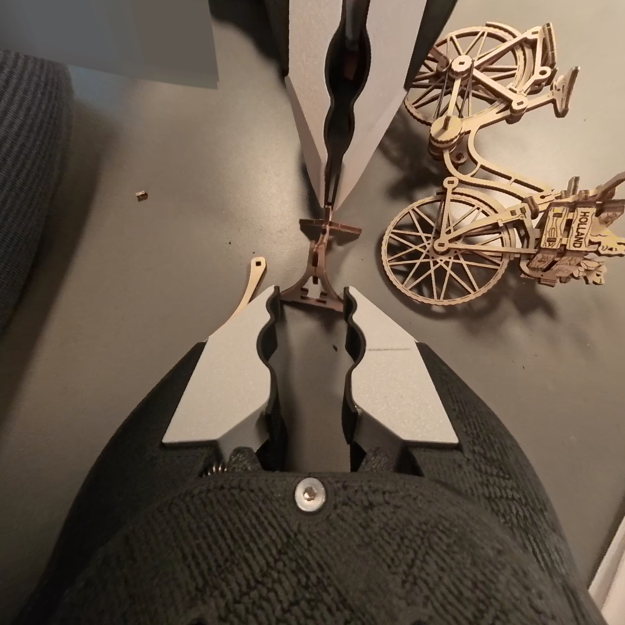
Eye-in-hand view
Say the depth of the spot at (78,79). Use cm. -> 22.0
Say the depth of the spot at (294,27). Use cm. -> 12.3
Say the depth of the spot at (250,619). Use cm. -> 3.7
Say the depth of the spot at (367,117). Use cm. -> 13.2
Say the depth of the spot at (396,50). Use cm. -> 12.2
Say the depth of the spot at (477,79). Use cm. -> 15.3
